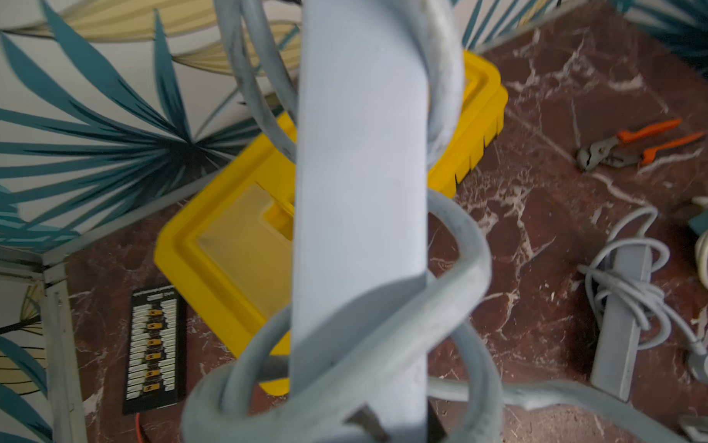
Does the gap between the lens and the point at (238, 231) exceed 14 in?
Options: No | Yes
No
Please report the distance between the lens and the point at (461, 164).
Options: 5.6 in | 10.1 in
10.1 in
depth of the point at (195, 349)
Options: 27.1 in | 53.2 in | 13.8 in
13.8 in
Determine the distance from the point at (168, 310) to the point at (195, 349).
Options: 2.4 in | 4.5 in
2.4 in
